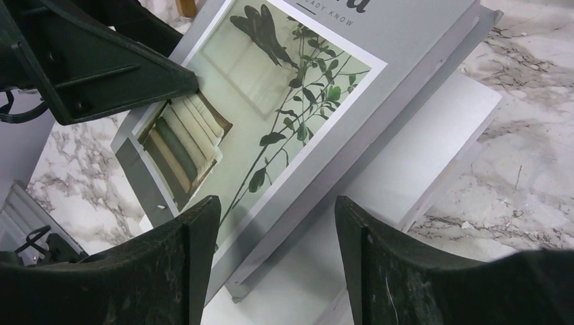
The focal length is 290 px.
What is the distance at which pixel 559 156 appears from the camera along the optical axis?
0.855ft

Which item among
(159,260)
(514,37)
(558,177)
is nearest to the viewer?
(159,260)

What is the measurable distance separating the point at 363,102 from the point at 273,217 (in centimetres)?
6.7

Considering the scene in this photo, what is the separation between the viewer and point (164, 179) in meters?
0.19

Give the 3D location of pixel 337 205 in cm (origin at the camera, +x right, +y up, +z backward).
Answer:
(2.3, -1.9, -13.9)

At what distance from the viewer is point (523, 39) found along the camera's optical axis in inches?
11.21

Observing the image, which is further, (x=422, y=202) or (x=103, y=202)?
(x=103, y=202)

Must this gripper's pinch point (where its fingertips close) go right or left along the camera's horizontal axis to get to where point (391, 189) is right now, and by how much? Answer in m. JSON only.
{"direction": "right", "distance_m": 0.062}

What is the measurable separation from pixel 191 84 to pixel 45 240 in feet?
1.86

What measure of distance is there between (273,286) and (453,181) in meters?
0.21

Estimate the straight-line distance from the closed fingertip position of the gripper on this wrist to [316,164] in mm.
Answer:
30

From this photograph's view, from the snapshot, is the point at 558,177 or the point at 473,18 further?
the point at 558,177

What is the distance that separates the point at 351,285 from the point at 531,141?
264 millimetres

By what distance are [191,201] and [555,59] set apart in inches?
13.55

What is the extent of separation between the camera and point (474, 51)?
0.990 ft

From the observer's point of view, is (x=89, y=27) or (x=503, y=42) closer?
(x=89, y=27)

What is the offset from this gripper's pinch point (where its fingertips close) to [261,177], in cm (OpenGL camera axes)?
(-0.7, 1.2, -0.1)

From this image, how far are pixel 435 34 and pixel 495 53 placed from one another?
0.23 metres

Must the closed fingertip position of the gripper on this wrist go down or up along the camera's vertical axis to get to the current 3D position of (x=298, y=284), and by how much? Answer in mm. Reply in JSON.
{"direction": "down", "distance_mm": 53}

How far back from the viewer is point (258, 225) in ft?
0.47

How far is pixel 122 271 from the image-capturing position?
0.06m

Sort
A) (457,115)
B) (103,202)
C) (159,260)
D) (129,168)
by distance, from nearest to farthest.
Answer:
(159,260)
(457,115)
(129,168)
(103,202)

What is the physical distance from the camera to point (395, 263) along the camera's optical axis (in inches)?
2.71

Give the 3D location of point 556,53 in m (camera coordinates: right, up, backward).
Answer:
(0.250, 0.104, -0.272)

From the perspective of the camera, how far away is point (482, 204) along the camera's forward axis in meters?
0.28

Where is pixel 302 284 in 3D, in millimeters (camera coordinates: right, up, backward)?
(8, -71, -173)

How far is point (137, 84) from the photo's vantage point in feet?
0.61
